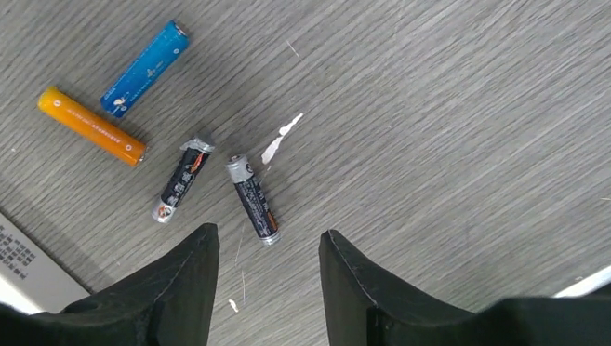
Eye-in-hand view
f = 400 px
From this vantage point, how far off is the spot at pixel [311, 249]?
Roughly 191 mm

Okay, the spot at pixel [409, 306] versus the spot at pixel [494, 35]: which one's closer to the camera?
The spot at pixel [409, 306]

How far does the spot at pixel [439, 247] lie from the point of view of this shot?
Roughly 197 mm

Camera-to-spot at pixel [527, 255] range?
Roughly 203 mm

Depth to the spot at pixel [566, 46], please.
Roughly 170 mm

